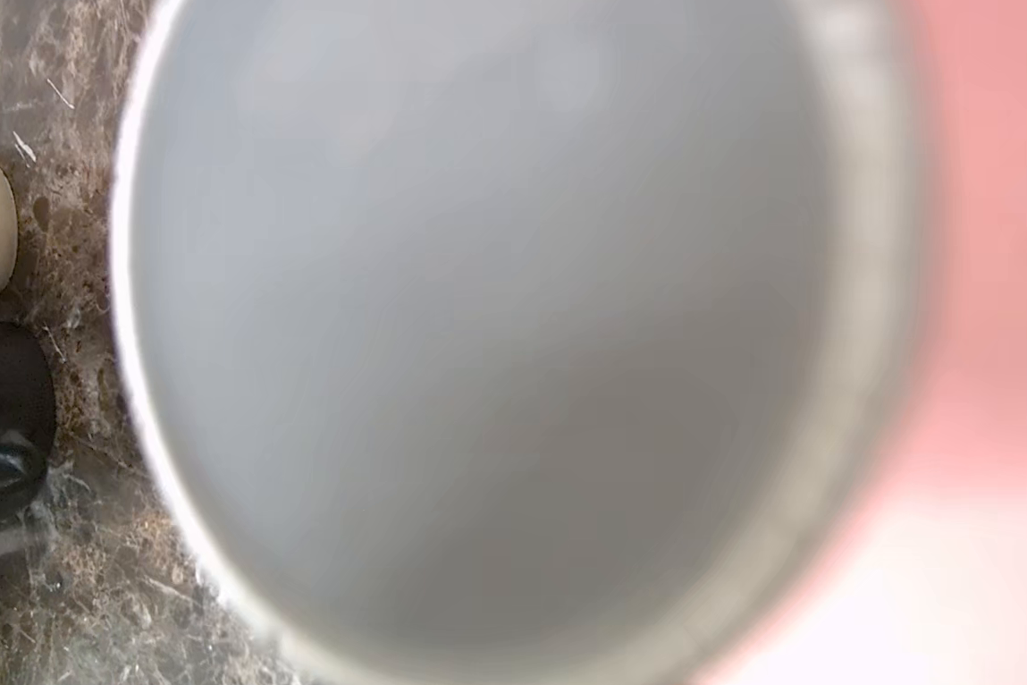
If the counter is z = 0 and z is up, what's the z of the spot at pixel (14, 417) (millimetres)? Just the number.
19
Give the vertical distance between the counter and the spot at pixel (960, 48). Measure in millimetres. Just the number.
0
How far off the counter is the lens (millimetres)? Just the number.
155
